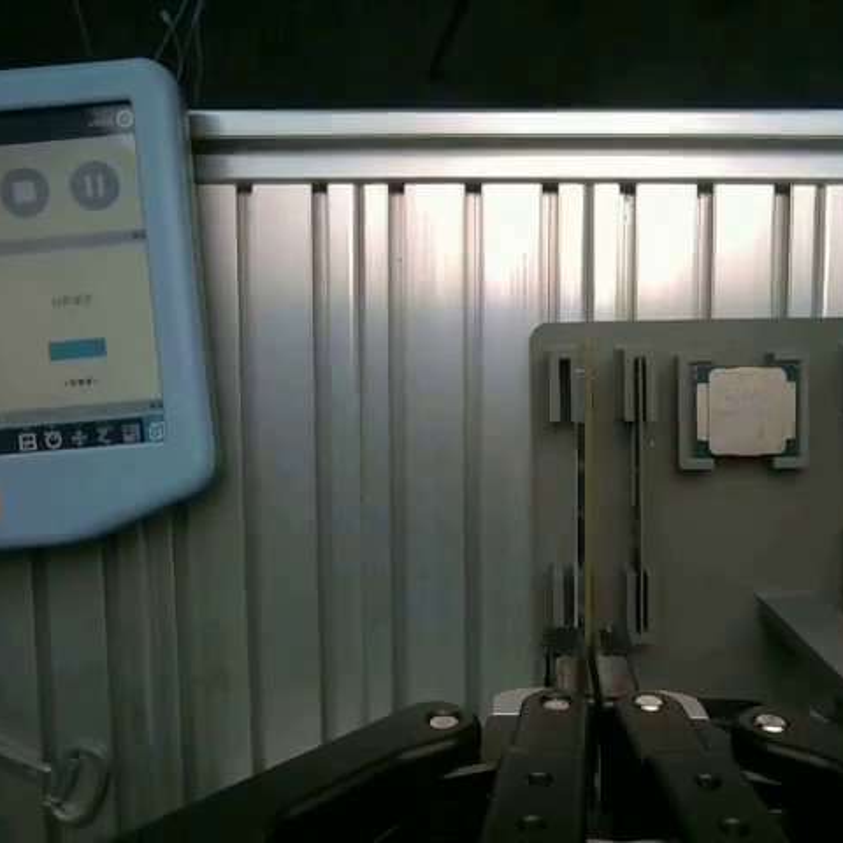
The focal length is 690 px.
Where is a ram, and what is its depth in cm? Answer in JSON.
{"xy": [585, 511], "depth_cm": 35.7}
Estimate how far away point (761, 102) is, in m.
1.12
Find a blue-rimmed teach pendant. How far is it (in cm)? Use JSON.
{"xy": [72, 297], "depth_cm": 33.3}
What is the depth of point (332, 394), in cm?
36.5
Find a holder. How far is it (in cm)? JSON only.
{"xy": [742, 562], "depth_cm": 35.9}
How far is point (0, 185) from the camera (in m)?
0.33
